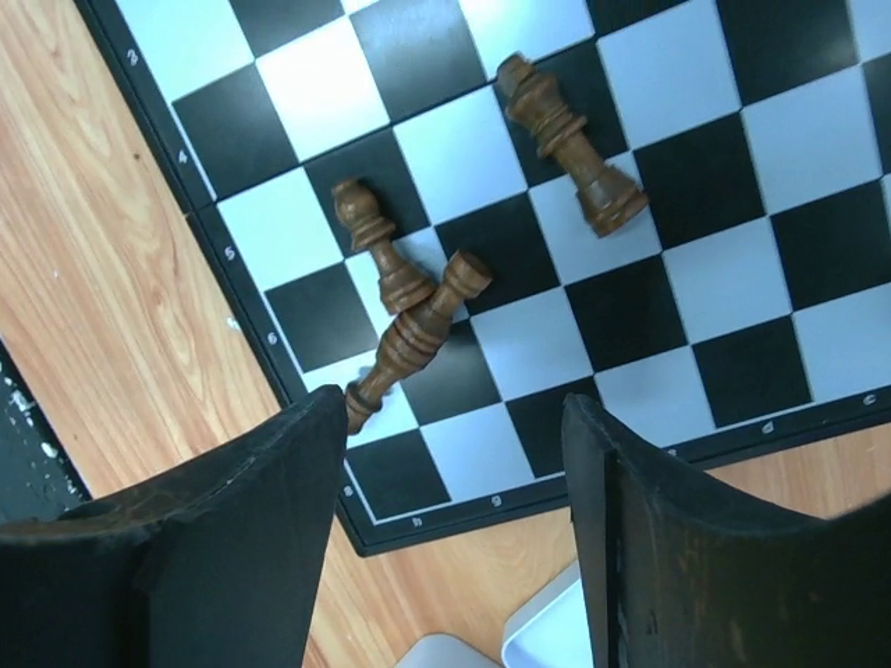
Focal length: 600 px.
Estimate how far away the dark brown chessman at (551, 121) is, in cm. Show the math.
Physical size ≈ 5.4 cm
Edges: (505, 60), (626, 221)
Apparent size = √((626 − 505)² + (221 − 60)²) = 201 px
Depth = focal length × physical size / apparent size = 600 × 5.4 / 201 = 16.1 cm
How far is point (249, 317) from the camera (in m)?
0.206
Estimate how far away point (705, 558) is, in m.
0.058
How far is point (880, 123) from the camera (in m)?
0.163
